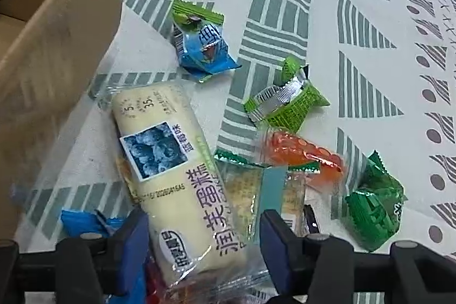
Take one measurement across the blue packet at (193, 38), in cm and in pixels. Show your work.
True span ≈ 3.3 cm
Edges: (174, 45), (220, 29)
Apparent span = √((220 - 174)² + (45 - 29)²) = 49 px
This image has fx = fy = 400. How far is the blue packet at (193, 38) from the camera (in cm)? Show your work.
Distance = focal length · true span / apparent span = 400 · 3.3 / 49 = 26.9 cm
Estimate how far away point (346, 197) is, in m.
0.232
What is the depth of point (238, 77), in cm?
28.2
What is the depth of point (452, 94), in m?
0.363
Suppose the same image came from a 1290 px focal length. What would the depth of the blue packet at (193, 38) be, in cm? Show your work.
Distance = focal length · true span / apparent span = 1290 · 3.3 / 49 = 86.9 cm
